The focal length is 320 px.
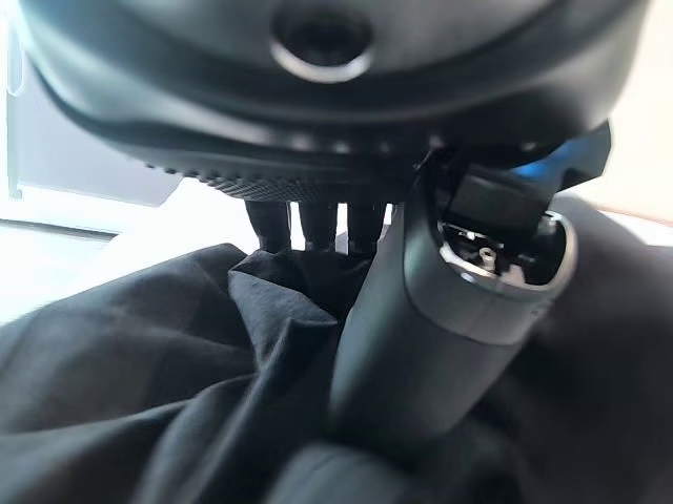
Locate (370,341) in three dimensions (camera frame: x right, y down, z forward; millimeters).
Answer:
(5, 19, 76)

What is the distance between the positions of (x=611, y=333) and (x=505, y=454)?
69 mm

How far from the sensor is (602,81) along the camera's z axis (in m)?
0.050

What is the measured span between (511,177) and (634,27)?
0.026 metres

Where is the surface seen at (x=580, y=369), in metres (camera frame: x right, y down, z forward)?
(0.083, 0.038, 0.115)

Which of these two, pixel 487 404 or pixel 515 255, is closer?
pixel 515 255

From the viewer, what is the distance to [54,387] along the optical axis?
0.403ft

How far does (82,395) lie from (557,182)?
0.169 m

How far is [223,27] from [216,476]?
10.0cm

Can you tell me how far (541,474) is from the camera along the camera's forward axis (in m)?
0.098

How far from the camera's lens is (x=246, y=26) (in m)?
0.044

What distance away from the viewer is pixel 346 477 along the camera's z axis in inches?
3.26

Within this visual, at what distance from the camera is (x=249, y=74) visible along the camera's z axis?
4.9cm

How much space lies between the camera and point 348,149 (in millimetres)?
60

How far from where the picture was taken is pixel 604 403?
11.0 cm

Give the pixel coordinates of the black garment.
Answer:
(137, 399)

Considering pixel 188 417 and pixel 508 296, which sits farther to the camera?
pixel 188 417

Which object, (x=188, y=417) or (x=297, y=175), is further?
(x=188, y=417)
